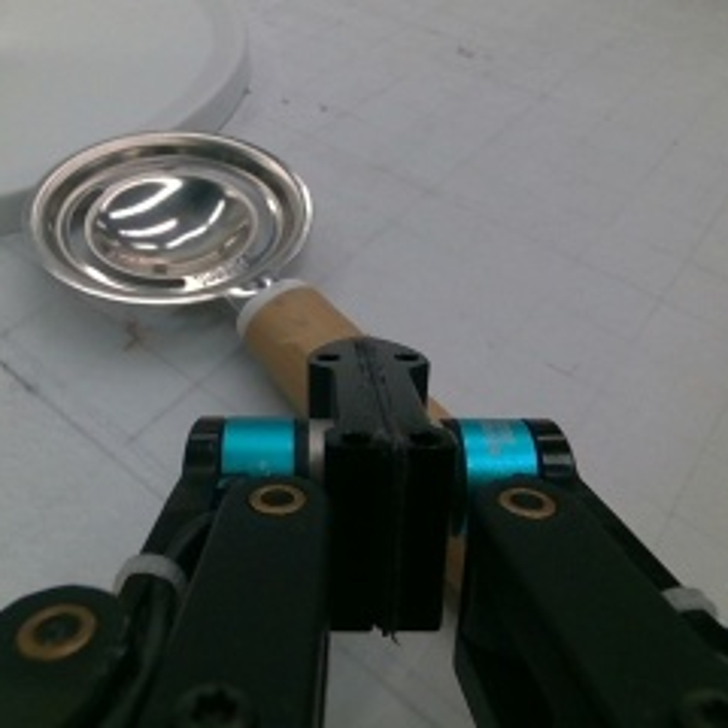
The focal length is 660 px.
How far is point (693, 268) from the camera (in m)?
0.181
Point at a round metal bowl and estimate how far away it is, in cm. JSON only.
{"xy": [171, 213], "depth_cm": 17.7}
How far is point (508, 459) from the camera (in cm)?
7.8
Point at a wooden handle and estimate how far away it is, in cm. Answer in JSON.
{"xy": [295, 323], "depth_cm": 13.8}
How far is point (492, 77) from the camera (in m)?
0.251
